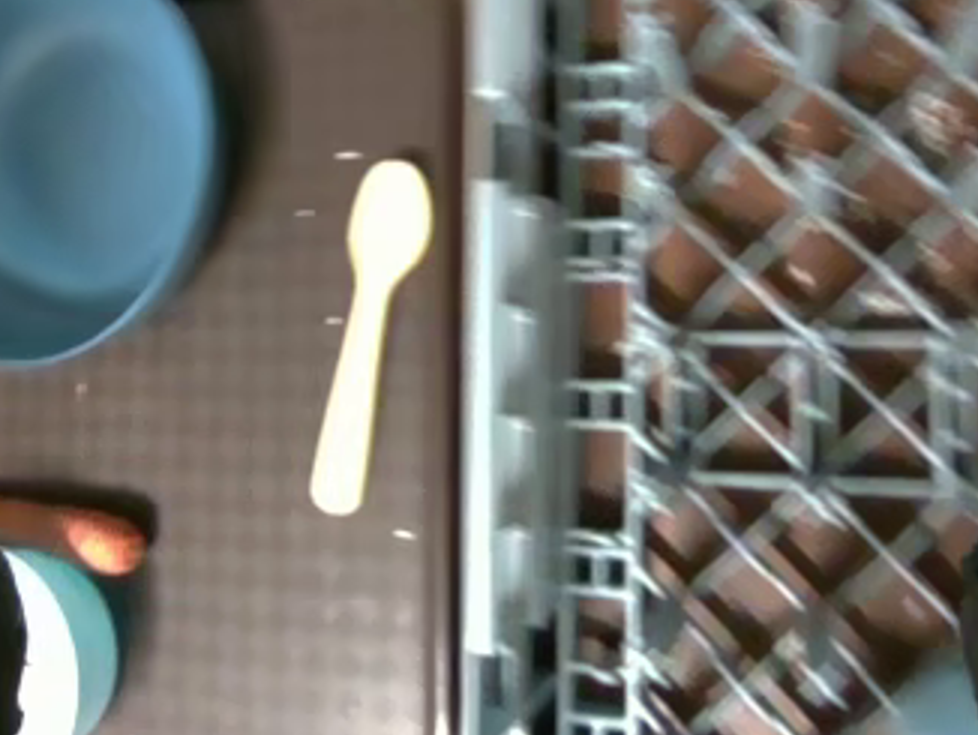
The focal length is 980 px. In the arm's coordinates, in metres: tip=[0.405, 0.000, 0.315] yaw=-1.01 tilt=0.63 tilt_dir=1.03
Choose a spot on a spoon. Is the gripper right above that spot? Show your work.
Spoon: at (394, 217)
Spot straight below the gripper: (718, 456)
Error right in the image ≈ -0.140 m
Error up in the image ≈ 0.103 m
Image right, in the arm's axes = (cos(yaw), sin(yaw)) = (cos(-1.01), sin(-1.01)) = (0.532, -0.847)
Image up, in the arm's axes = (-sin(yaw), cos(yaw)) = (0.847, 0.532)
Move = error right · image right + error up · image up = -0.140 · (0.532, -0.847) + 0.103 · (0.847, 0.532) = (0.013, 0.173) m
Goal = tip + move = (0.405, 0.000) + (0.013, 0.173) = (0.418, 0.173) m
Distance to move = √(0.013² + 0.173²) = 0.173 m
Lined up (within 0.02 m)? 0.173 ≥ 0.02, so no
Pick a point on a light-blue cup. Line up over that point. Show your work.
Light-blue cup: at (67, 685)
Spot straight below the gripper: (718, 456)
Error right in the image ≈ -0.280 m
Error up in the image ≈ -0.107 m
Image right, in the arm's axes = (cos(yaw), sin(yaw)) = (cos(-1.01), sin(-1.01)) = (0.532, -0.847)
Image up, in the arm's axes = (-sin(yaw), cos(yaw)) = (0.847, 0.532)
Move = error right · image right + error up · image up = -0.280 · (0.532, -0.847) + (-0.107) · (0.847, 0.532) = (-0.240, 0.180) m
Goal = tip + move = (0.405, 0.000) + (-0.240, 0.180) = (0.165, 0.180) m
Distance to move = √((-0.240)² + 0.180²) = 0.300 m
Lined up before moving (within 0.02 m)? 0.300 ≥ 0.02, so no
